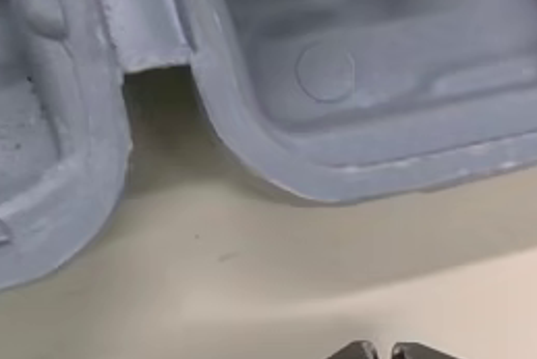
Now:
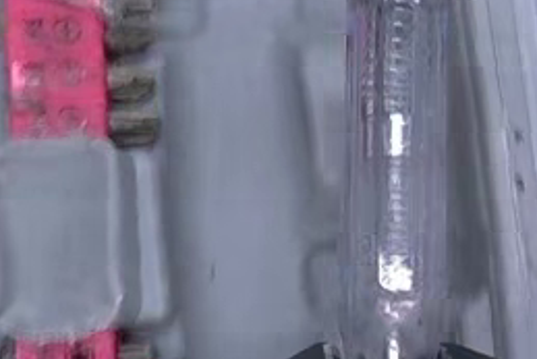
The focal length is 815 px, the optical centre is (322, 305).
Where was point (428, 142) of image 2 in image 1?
out of view
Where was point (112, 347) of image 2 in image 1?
out of view
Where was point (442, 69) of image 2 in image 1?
out of view
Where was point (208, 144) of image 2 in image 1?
out of view
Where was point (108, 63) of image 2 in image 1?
out of view
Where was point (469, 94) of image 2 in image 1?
out of view
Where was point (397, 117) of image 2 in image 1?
out of view
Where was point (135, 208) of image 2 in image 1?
out of view
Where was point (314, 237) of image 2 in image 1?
out of view
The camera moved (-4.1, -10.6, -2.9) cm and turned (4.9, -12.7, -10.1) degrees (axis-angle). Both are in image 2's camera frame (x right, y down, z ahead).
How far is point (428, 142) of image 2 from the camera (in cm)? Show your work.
In image 1: out of view, so can't triangulate
Estimated depth ≈ 10.5 cm
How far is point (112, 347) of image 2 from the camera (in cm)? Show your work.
In image 1: out of view, so can't triangulate
Estimated depth ≈ 12.8 cm
